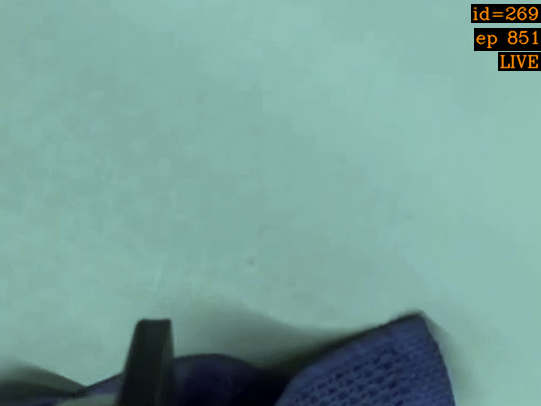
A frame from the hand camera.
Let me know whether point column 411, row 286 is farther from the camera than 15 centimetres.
yes

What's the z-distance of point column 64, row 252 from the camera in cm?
30.4 centimetres

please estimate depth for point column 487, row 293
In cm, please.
31.5 centimetres

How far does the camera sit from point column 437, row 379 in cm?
30.6 centimetres

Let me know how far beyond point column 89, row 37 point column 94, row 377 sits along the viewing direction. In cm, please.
5.2 centimetres

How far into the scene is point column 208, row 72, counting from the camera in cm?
28.0 centimetres

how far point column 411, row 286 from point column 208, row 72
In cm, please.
11.8 centimetres

